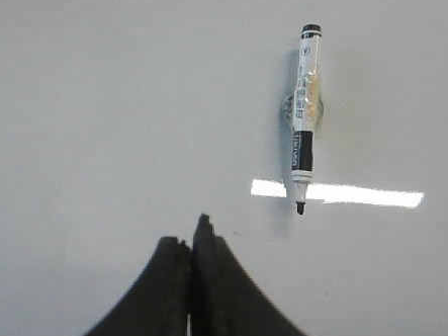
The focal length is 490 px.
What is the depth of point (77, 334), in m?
0.36
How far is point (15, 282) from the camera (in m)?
0.37
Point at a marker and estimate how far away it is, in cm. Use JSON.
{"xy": [306, 107], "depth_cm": 35.3}
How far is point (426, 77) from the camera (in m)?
0.38
